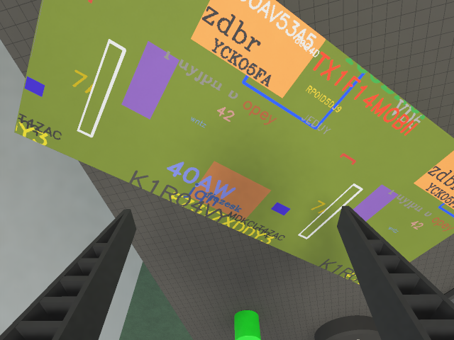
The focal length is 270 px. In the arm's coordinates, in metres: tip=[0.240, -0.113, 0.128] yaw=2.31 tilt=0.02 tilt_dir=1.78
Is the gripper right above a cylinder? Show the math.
Cylinder: pixel (247, 326)
Spot straight below the gripper: (233, 174)
Error right in the picture ≈ 0.013 m
Error up in the picture ≈ -0.238 m
Picture right, in the arm's axes = (cos(yaw), sin(yaw)) = (cos(2.31), sin(2.31)) = (-0.674, 0.739)
Picture up, in the arm's axes = (-sin(yaw), cos(yaw)) = (-0.739, -0.674)
Move = error right × picture right + error up × picture up = 0.013 × (-0.674, 0.739) + (-0.238) × (-0.739, -0.674) = (0.167, 0.170) m
Target = tip + move = (0.240, -0.113) + (0.167, 0.170) = (0.407, 0.057) m
Distance to move = √(0.167² + 0.170²) = 0.238 m
Lined up (within 0.02 m)? 0.238 ≥ 0.02, so no
